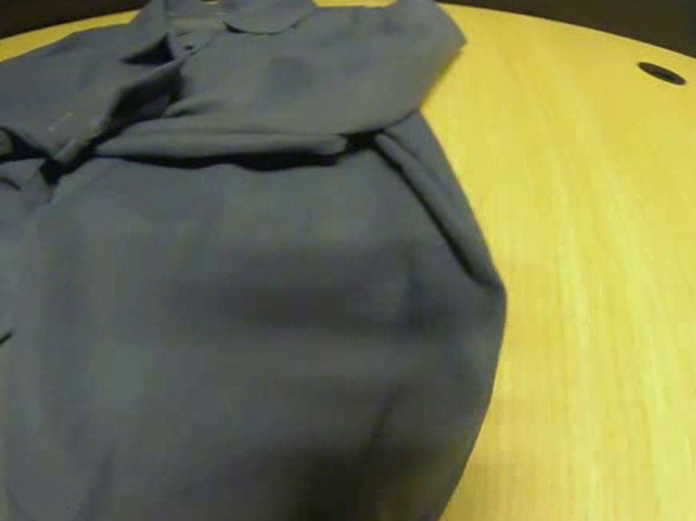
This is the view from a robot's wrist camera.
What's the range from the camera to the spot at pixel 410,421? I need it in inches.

The estimated depth of the spot at pixel 410,421 from the camera is 6.3 inches.

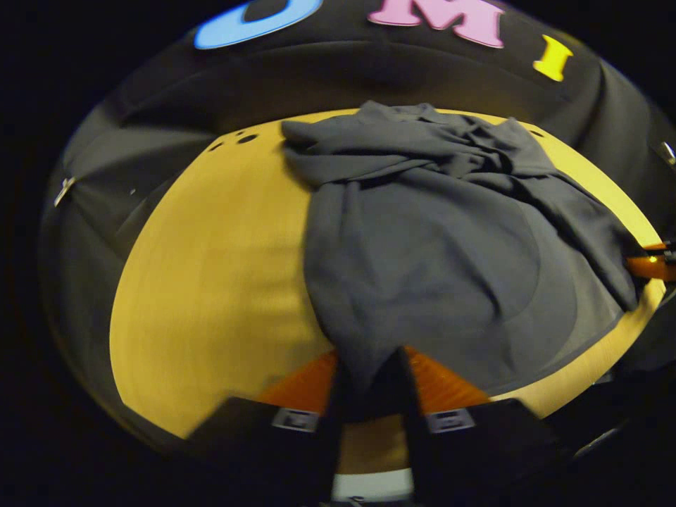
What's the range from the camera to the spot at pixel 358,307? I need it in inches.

The estimated depth of the spot at pixel 358,307 from the camera is 6.0 inches.

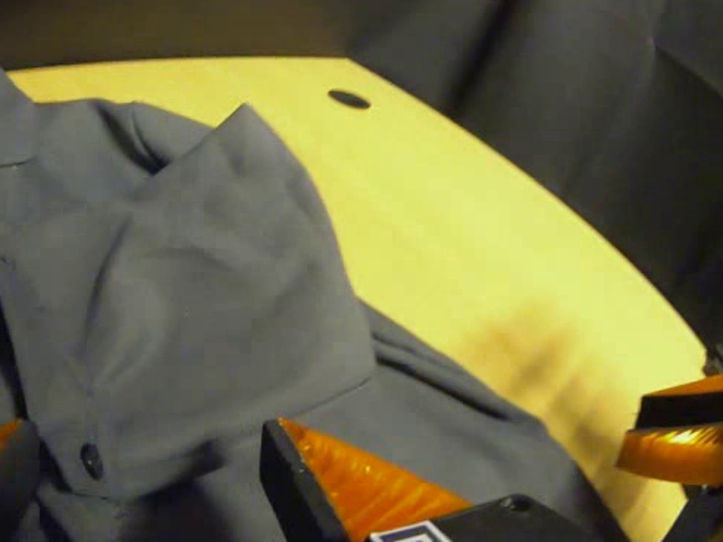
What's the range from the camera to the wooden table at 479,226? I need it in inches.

The estimated depth of the wooden table at 479,226 from the camera is 15.6 inches.

